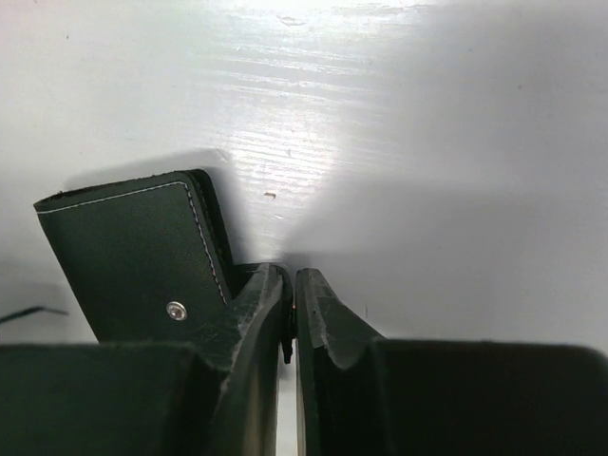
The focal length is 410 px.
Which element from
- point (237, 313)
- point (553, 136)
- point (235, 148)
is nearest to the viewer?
point (237, 313)

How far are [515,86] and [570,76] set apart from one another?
14 millimetres

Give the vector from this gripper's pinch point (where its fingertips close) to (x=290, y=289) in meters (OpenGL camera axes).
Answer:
(0.000, -0.005, -0.002)

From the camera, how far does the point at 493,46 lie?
0.371 ft

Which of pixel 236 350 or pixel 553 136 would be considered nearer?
pixel 236 350

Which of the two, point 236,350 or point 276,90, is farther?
point 276,90

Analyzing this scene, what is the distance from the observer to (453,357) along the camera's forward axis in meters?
0.033

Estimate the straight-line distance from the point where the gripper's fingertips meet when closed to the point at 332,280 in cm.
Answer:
1.8

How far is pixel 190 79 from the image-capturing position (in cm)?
14.0

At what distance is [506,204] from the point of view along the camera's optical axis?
12.9 cm

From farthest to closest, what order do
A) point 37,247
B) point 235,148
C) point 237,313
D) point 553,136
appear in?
point 37,247, point 235,148, point 553,136, point 237,313

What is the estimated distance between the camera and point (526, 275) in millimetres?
136

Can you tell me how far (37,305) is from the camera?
0.686 feet

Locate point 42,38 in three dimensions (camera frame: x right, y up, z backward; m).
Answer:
(-0.097, 0.070, -0.148)

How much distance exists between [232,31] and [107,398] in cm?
12.5

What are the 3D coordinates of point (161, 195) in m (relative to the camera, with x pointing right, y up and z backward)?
(-0.049, 0.011, -0.140)

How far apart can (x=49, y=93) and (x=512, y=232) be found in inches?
6.94

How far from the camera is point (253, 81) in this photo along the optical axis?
13.4cm

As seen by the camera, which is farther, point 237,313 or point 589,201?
point 589,201

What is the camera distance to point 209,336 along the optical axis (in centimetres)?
8.2

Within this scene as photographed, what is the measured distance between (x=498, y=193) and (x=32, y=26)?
6.83 inches

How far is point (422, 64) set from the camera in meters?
0.119

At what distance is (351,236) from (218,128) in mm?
60

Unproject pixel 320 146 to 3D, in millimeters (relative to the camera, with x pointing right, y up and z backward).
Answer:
(5, 27, -137)

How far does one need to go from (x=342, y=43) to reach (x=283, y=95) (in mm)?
24

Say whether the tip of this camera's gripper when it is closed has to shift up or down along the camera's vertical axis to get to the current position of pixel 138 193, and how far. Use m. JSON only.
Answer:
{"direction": "up", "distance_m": 0.030}

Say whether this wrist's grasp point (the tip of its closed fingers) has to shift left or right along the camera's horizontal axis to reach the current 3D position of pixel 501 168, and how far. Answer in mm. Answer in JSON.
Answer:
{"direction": "right", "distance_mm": 65}
